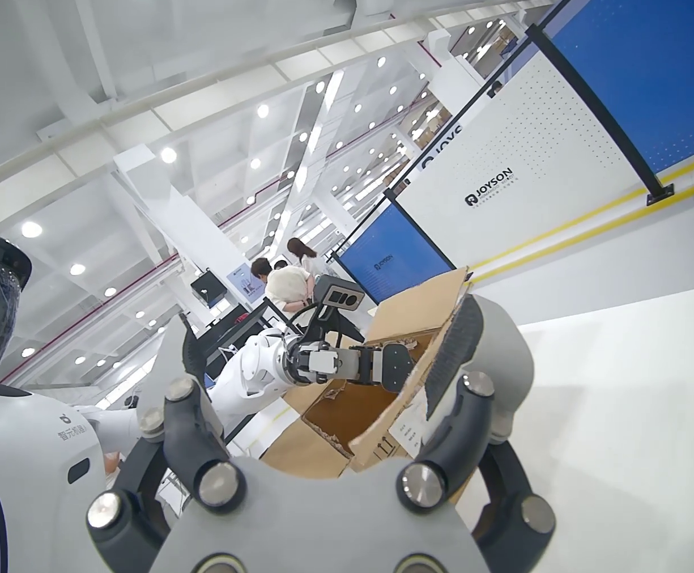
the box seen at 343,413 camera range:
62 centimeters
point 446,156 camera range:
215 centimeters
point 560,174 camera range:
178 centimeters
